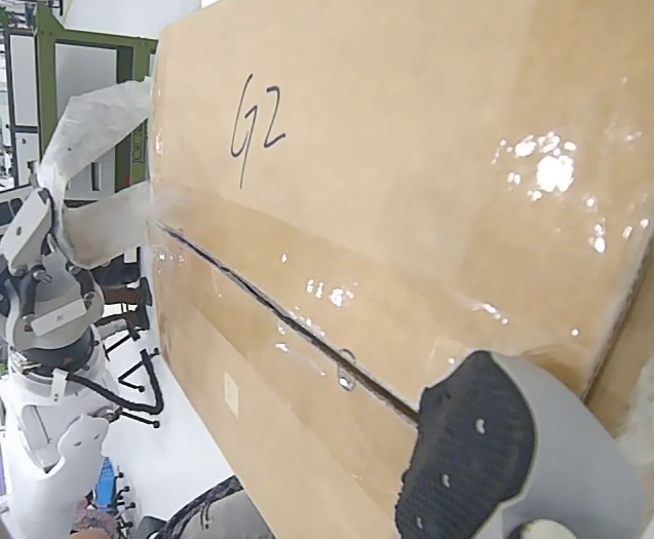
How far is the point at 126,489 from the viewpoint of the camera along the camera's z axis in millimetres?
3577

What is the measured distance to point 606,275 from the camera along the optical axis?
0.316ft

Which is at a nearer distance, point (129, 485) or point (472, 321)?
point (472, 321)

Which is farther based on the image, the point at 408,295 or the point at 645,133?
the point at 408,295

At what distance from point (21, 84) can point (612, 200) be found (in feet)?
6.938

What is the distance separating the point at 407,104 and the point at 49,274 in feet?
0.883

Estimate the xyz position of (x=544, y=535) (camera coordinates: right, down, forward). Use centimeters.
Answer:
(3.1, 3.7, 7.0)

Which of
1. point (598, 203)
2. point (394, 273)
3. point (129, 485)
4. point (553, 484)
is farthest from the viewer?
point (129, 485)

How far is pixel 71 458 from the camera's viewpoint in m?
0.393

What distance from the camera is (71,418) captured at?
377mm

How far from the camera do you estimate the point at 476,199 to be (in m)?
0.120

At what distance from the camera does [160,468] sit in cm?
298.0

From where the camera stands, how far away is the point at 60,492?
400mm

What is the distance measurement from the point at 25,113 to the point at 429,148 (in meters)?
2.051

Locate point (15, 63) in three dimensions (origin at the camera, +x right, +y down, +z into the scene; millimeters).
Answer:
(-1142, -782, 1706)

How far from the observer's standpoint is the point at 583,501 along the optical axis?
77 mm

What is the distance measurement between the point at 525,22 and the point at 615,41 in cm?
2.0

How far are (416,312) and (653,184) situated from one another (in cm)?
5.9

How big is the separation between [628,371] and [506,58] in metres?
0.066

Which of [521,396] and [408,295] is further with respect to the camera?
[408,295]

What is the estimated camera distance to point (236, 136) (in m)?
0.219

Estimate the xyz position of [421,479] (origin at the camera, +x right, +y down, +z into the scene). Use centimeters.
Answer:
(1.7, 3.9, 9.2)

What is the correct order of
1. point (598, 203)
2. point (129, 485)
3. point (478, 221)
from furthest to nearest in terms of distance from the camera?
point (129, 485), point (478, 221), point (598, 203)
